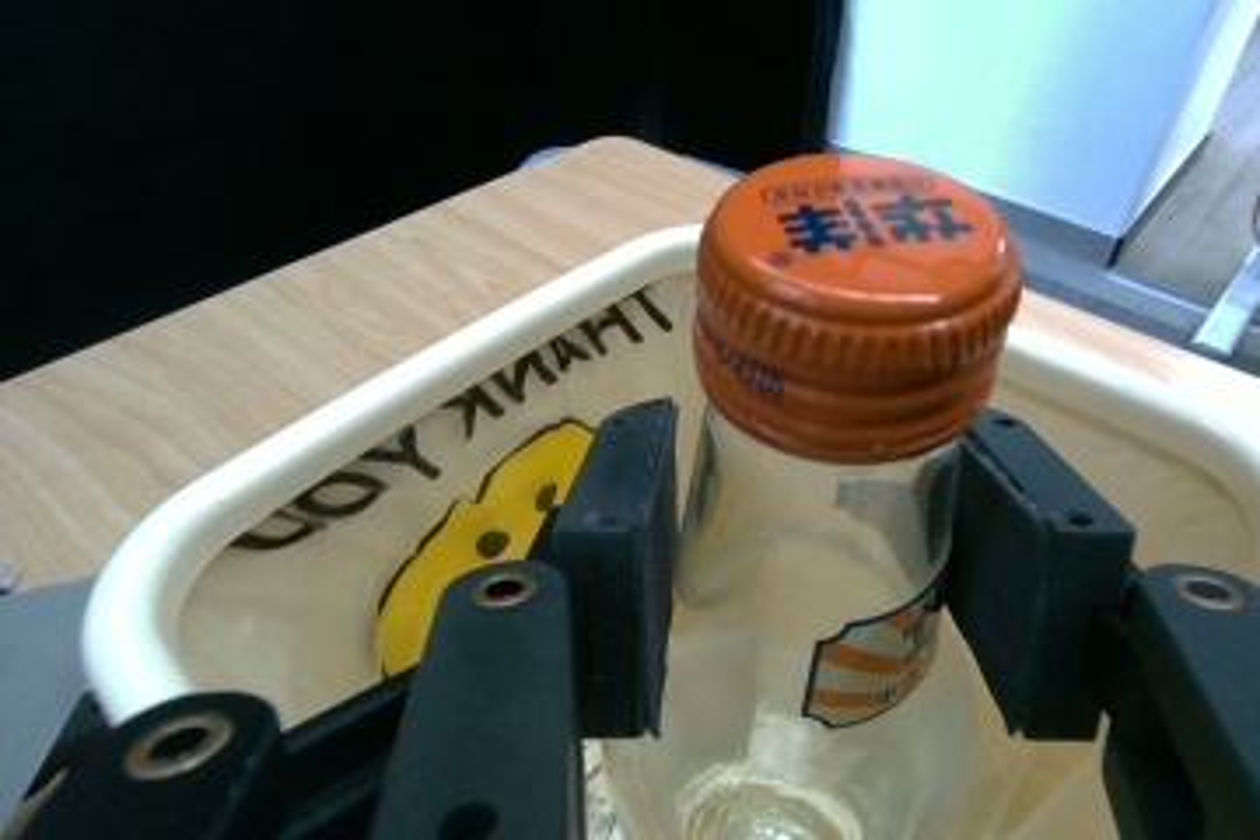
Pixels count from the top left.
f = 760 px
Find the true width of the orange cap. Measure in centimetres. Answer: 2.8
